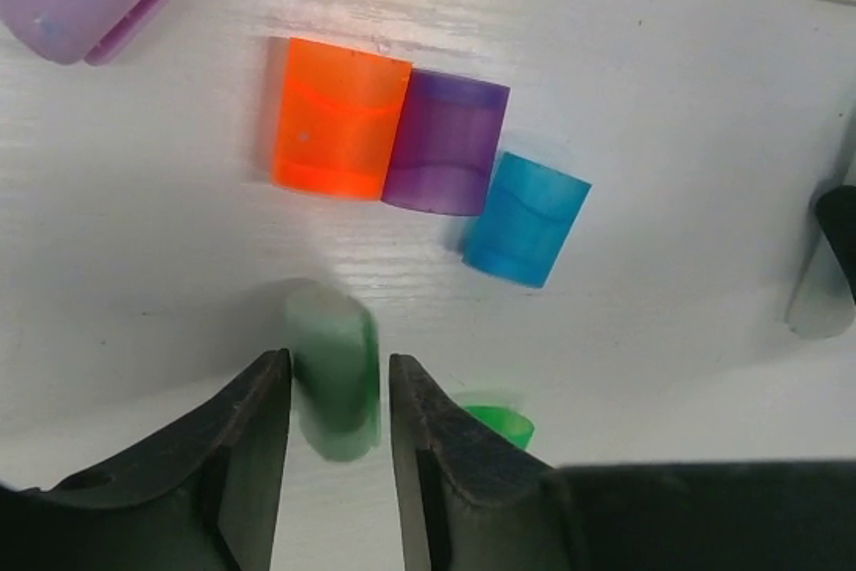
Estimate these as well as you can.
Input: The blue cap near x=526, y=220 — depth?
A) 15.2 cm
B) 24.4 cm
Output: A)
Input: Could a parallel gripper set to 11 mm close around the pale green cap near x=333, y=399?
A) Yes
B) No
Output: B)
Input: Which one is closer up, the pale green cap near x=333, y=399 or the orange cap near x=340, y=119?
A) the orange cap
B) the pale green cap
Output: A)
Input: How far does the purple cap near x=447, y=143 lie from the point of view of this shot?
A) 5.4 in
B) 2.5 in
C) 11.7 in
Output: A)
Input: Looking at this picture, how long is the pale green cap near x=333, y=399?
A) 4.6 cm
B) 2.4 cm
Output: A)
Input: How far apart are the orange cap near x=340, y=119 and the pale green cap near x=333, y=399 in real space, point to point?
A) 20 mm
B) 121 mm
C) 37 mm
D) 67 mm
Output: D)
